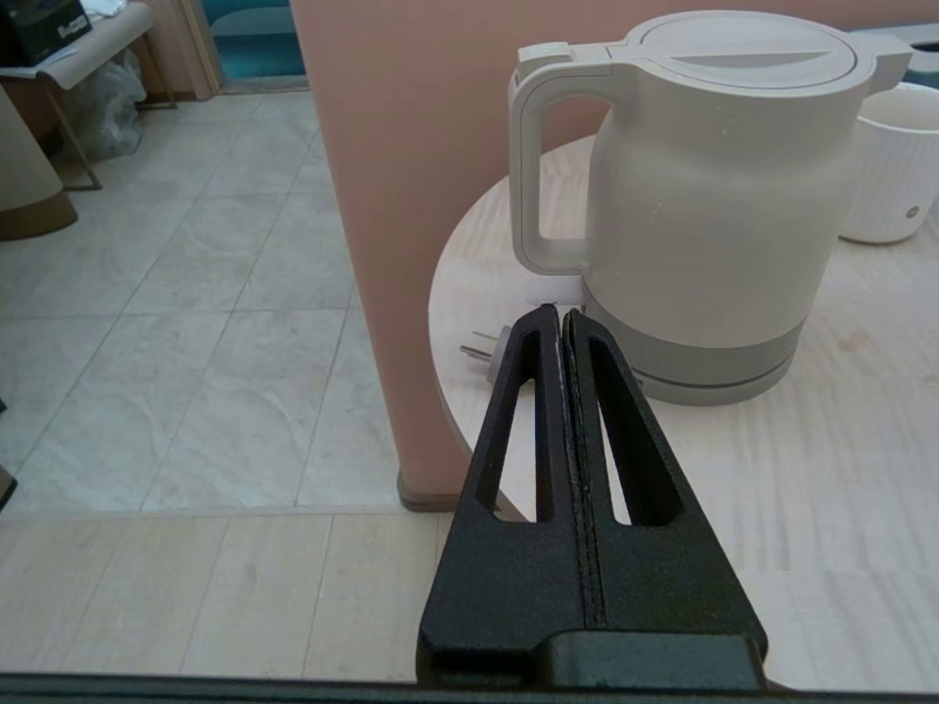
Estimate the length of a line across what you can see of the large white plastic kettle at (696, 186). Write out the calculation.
True size: about 18.1 cm
Opposite edges: (509, 113), (834, 241)
Size in the image = sqrt((834 - 509)^2 + (241 - 113)^2) = 349 px
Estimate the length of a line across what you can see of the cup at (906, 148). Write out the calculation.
True size: about 12.7 cm
Opposite edges: (879, 242), (925, 86)
Size in the image = sqrt((925 - 879)^2 + (242 - 86)^2) = 163 px
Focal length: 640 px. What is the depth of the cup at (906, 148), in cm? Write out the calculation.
Depth = focal length * true size / size in the image = 640 * 12.7 / 163 = 49.9 cm
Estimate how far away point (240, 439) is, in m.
1.369
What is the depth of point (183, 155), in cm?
231.4
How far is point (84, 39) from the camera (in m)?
2.028
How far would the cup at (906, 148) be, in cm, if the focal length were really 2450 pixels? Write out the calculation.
Depth = focal length * true size / size in the image = 2450 * 12.7 / 163 = 190.9 cm
